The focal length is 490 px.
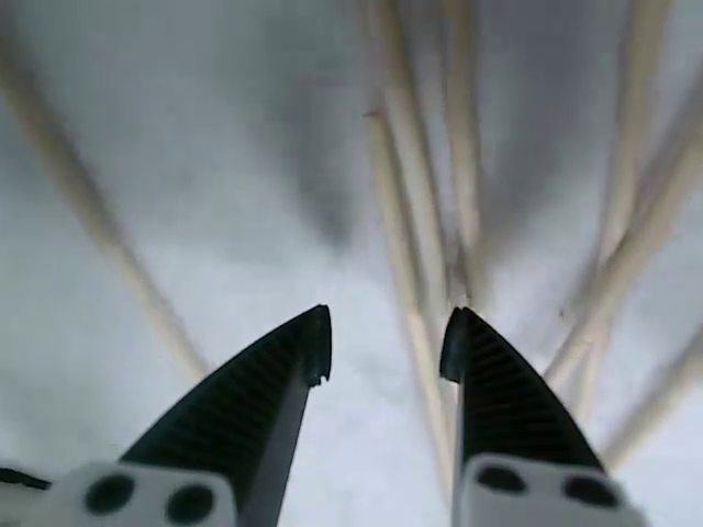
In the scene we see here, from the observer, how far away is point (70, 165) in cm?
14.2

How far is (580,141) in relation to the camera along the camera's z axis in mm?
124

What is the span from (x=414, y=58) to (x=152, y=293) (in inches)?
4.37

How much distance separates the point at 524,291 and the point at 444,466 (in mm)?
88

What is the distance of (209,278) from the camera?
0.521 feet

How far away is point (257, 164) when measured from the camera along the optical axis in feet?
0.44

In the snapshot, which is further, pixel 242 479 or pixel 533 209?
pixel 533 209

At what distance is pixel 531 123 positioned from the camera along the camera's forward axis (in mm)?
122

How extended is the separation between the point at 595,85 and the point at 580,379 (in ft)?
0.31

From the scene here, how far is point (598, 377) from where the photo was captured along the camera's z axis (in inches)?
6.34

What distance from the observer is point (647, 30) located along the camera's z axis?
10.8 centimetres

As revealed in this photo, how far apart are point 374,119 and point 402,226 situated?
0.03m

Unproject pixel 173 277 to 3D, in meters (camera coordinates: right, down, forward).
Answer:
(-0.061, 0.004, 0.160)

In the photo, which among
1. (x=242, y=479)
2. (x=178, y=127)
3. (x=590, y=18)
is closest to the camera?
(x=242, y=479)

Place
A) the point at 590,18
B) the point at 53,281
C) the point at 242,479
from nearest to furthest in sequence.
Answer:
the point at 242,479
the point at 590,18
the point at 53,281

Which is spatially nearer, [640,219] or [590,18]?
[590,18]

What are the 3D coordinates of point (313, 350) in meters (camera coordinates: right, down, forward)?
(-0.012, 0.022, 0.124)

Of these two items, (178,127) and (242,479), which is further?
(178,127)

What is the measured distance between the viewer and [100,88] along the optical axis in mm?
128

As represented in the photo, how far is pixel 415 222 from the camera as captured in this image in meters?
0.14

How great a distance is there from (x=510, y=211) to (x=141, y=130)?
0.10m

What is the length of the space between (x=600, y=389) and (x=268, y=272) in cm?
11.5

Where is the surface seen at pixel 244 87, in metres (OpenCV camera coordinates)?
(-0.029, -0.043, 0.122)
